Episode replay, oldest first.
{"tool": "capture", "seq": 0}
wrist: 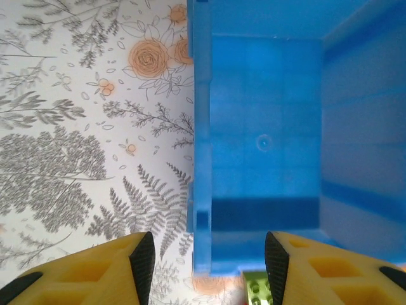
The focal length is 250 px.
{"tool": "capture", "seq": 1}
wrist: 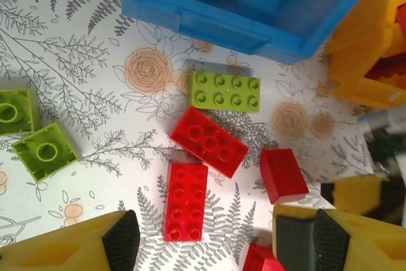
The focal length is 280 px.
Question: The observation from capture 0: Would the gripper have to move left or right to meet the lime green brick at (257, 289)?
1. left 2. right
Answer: 2

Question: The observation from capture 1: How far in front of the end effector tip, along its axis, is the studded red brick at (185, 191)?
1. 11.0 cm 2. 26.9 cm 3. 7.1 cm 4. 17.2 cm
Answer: 1

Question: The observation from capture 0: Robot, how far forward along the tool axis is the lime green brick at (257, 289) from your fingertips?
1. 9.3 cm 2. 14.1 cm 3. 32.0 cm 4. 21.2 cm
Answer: 1

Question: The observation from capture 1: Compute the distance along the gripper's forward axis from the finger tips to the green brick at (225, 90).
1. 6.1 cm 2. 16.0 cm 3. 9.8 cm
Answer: 2

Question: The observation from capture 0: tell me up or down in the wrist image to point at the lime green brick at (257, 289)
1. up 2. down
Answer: 2

